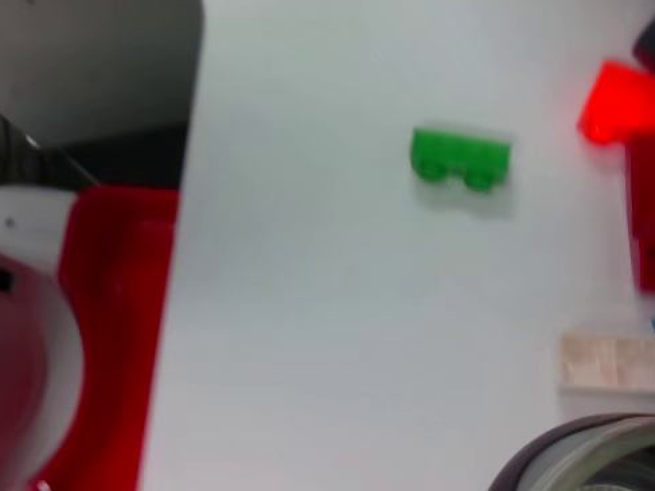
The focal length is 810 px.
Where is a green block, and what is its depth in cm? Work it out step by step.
Pixel: (478, 160)
Edge pixels: (410, 152), (508, 169)
Apparent span = √((508 - 410)² + (169 - 152)²) = 99 px
Actual span ≈ 3.2 cm
Distance from the camera = focal length · actual span / apparent span = 810 · 3.2 / 99 = 26.2 cm
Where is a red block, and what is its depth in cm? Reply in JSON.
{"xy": [630, 101], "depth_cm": 26.5}
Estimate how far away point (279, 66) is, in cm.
30.2
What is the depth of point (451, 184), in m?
0.278
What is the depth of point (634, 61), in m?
0.278
